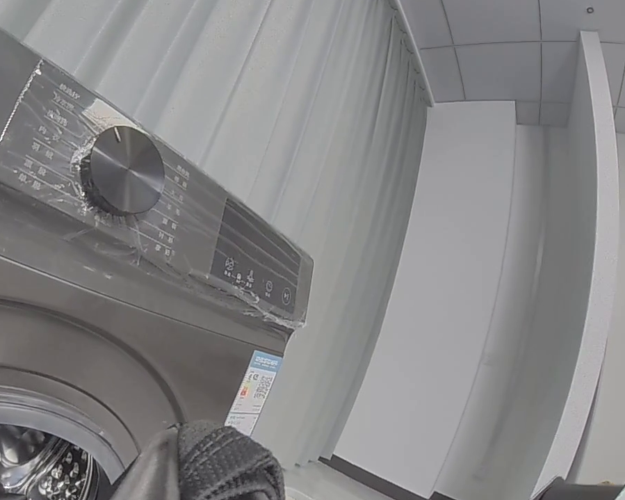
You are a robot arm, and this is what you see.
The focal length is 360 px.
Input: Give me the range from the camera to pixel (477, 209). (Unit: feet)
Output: 9.1 feet
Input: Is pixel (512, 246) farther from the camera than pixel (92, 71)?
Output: yes
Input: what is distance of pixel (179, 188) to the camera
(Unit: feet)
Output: 0.9 feet
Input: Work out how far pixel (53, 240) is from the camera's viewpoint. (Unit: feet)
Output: 0.6 feet
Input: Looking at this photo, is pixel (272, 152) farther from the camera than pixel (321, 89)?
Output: no
